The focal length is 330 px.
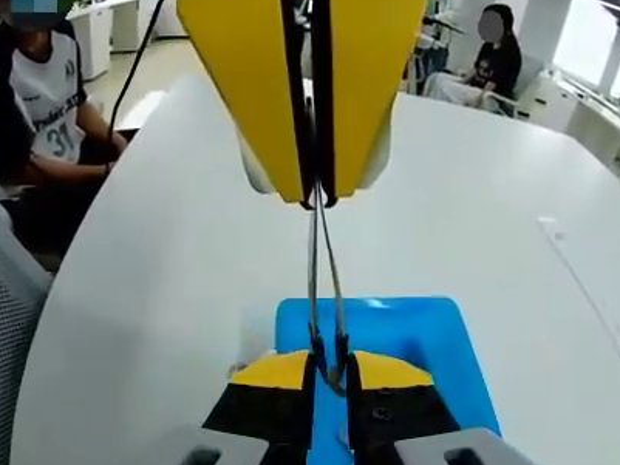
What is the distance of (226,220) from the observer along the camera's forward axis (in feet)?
1.031

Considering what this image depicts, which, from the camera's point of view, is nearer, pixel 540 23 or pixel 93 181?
pixel 93 181

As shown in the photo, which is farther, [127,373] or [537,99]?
[537,99]

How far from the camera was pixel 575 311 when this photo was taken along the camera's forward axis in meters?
0.275

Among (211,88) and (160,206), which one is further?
(211,88)

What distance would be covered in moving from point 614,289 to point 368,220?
1.225ft

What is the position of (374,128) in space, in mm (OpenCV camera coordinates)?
(12, -20, 59)

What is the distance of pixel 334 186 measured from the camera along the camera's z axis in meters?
0.064

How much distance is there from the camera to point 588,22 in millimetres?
2713

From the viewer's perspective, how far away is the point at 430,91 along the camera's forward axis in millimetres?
2094

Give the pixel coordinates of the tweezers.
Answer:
[325,277]

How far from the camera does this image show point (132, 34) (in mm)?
3018

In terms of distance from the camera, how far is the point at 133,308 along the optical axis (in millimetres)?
227

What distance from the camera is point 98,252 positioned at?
0.256m

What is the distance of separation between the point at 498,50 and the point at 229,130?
212.5 cm

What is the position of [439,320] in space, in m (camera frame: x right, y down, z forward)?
(0.090, 0.064, 0.213)

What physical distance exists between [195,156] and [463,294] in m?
0.341

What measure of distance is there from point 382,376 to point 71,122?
35.91 inches
